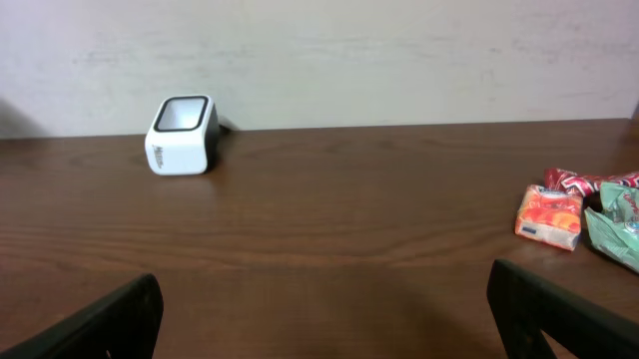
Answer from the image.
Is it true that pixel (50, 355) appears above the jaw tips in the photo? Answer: No.
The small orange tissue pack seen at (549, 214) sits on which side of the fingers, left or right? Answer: Right.
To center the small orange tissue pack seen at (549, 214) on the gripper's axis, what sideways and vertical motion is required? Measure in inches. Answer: 9 inches right; 4 inches down.
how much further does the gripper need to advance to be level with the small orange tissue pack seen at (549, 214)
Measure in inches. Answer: 9 inches.
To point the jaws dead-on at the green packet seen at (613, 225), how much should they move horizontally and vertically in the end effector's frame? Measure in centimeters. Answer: 27 centimeters right; 9 centimeters down.
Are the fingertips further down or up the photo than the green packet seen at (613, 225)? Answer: Down.
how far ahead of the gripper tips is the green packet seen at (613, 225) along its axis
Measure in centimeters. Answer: 18 centimeters.
